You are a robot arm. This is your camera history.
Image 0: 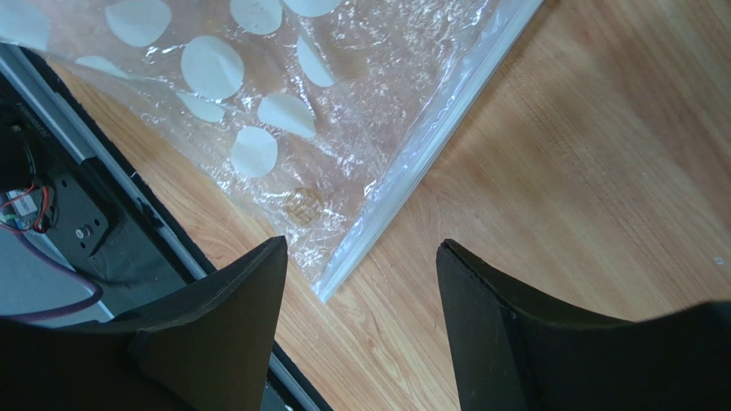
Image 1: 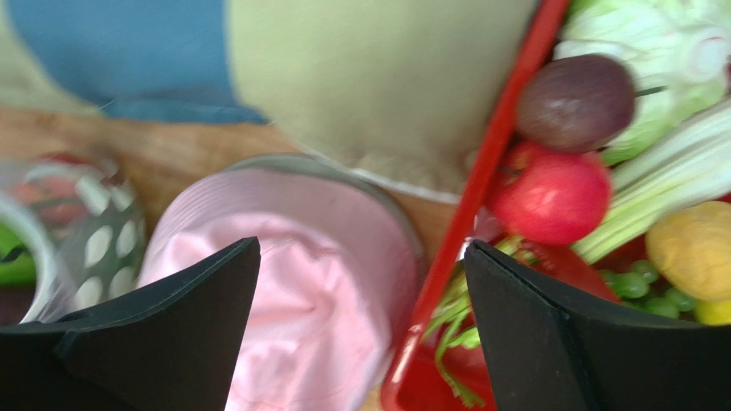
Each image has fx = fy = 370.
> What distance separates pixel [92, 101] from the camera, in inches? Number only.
12.4
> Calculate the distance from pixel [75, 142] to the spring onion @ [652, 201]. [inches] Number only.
22.2
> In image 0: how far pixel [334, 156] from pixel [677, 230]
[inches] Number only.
6.2
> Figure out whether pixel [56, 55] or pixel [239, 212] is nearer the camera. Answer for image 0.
pixel [56, 55]
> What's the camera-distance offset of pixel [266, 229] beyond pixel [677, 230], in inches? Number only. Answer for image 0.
3.6
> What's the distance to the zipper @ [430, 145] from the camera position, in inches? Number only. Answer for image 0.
7.0
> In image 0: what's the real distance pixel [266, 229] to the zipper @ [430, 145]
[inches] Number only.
4.8
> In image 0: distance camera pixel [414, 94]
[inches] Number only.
6.8
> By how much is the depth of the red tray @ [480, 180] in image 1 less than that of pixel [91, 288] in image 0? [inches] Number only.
3.7
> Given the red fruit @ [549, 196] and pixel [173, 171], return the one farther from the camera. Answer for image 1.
pixel [173, 171]
